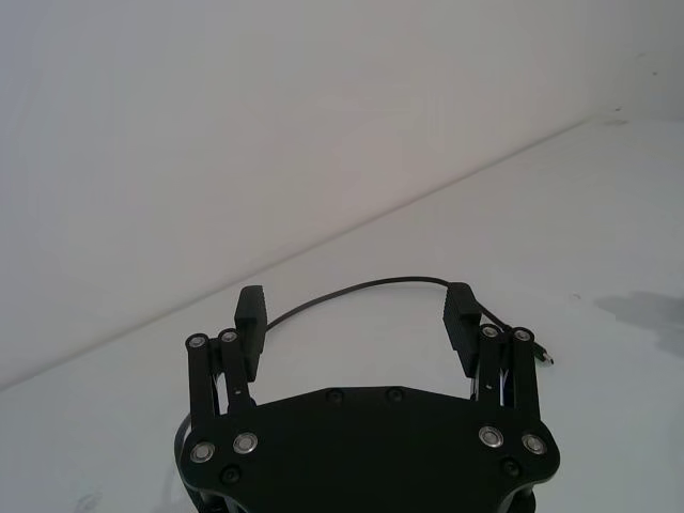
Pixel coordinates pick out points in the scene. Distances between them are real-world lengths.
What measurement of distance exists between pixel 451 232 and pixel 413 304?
0.124 metres

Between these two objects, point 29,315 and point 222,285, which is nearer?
point 29,315

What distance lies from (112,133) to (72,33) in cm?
7.9

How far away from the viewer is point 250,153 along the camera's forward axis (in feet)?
1.456

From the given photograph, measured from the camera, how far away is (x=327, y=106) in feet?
1.549

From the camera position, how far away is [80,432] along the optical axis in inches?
13.56

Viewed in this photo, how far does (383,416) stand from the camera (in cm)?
10.5

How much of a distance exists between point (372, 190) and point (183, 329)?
0.282 m

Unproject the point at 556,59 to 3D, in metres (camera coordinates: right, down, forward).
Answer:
(0.307, -0.283, 0.593)

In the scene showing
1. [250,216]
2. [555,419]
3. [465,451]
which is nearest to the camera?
[465,451]

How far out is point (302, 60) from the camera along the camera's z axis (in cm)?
44.0

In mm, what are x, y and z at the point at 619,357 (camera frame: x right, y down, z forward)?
(188, 67, 281)

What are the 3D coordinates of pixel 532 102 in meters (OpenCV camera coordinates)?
(0.281, -0.229, 0.612)

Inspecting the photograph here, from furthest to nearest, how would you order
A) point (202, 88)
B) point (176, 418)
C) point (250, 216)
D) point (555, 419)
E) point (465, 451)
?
point (250, 216) → point (202, 88) → point (176, 418) → point (555, 419) → point (465, 451)

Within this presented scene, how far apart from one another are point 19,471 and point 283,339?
22.4 centimetres

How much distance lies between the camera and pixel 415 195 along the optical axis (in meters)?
0.582

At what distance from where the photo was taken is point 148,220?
411 millimetres

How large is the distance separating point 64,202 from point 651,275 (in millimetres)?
502

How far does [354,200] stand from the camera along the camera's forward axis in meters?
0.534

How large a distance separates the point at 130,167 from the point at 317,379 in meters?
0.258

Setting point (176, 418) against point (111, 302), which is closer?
point (176, 418)

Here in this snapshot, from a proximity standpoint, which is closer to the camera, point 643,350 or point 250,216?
point 643,350

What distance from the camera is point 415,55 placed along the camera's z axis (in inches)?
19.60
